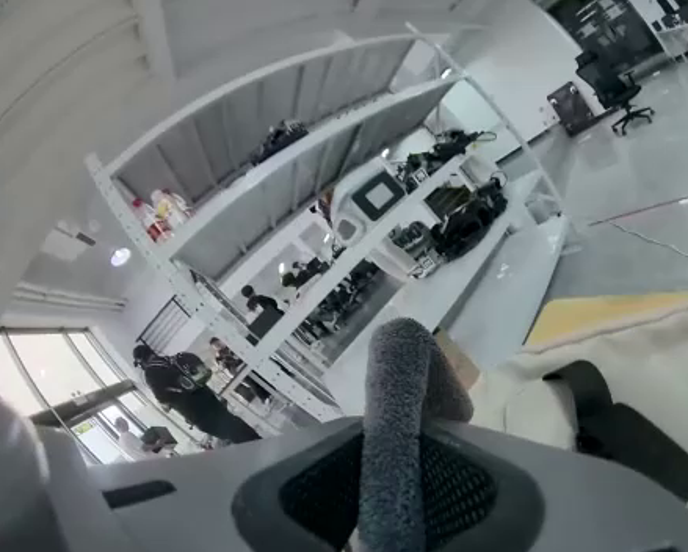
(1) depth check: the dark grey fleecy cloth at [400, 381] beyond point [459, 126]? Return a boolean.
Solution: False
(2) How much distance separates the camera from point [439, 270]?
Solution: Point [439, 270] has a depth from the camera of 1.14 m.
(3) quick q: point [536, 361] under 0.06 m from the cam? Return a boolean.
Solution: False
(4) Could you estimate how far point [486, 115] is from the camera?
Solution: Along the camera's viewing axis, point [486, 115] is 3.81 m out.
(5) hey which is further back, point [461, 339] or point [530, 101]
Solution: Of the two, point [461, 339] and point [530, 101], the farther is point [530, 101].
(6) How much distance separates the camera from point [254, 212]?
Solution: The distance between the lens and point [254, 212] is 1.02 m.
